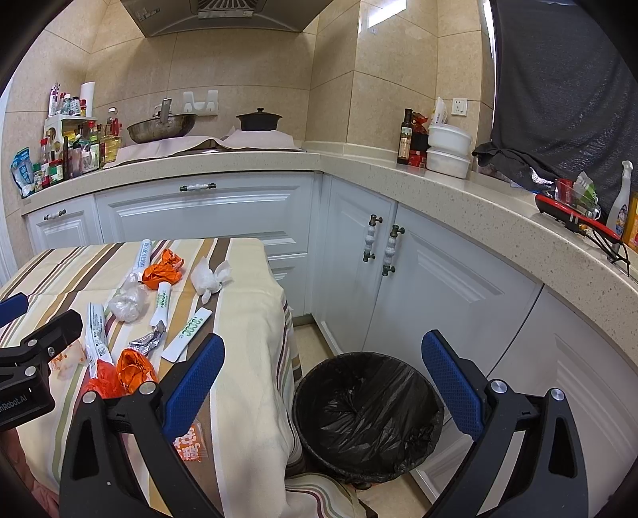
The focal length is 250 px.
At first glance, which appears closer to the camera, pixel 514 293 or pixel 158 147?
pixel 514 293

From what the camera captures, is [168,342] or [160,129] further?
[160,129]

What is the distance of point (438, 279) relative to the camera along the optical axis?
405mm

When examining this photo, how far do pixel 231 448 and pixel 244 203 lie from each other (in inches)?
28.68

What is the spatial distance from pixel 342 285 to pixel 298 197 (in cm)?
33.6

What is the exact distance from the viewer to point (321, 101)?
0.981 metres

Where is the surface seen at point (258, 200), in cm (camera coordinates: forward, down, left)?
(77.4, -22.2, 20.6)

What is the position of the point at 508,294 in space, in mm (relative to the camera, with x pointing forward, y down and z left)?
(259, 37, -254)

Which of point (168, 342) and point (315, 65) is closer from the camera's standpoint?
point (168, 342)

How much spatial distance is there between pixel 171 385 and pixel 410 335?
49.5 centimetres

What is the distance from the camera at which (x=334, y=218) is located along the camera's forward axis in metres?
0.780

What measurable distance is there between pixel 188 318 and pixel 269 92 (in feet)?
4.085

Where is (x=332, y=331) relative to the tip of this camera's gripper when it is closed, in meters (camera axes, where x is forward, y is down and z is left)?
(0.773, 0.205, -0.044)

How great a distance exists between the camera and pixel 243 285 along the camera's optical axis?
14.61 inches

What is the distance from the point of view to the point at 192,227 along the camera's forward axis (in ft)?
2.404

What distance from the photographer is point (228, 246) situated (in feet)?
1.645

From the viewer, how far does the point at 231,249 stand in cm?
48.6

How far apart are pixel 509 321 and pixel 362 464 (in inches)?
15.66

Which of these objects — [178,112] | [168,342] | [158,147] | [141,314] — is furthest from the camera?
[178,112]

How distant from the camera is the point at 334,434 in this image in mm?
446

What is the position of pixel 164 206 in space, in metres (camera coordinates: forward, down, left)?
(0.664, -0.197, 0.508)

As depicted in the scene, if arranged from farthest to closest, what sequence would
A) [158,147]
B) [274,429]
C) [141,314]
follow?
1. [158,147]
2. [141,314]
3. [274,429]

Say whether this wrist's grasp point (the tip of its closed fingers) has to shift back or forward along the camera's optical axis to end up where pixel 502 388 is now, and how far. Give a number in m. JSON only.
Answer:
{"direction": "back", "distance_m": 0.070}

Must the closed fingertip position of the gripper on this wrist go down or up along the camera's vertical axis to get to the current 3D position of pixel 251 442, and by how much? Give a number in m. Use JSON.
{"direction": "down", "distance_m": 0.113}

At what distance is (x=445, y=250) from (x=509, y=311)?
15.8cm

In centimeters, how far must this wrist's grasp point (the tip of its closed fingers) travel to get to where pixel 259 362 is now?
14.8

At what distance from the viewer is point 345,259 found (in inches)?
28.99
